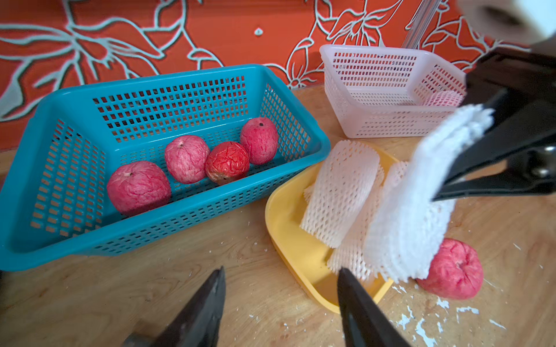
If you kept only the pixel columns with index below width / 2, would the bare apple still be visible?
(A) yes
(B) no
B
Is nudging the bare apple to the left in the camera frame the way to close the gap between it and the gripper?
(A) no
(B) yes
B
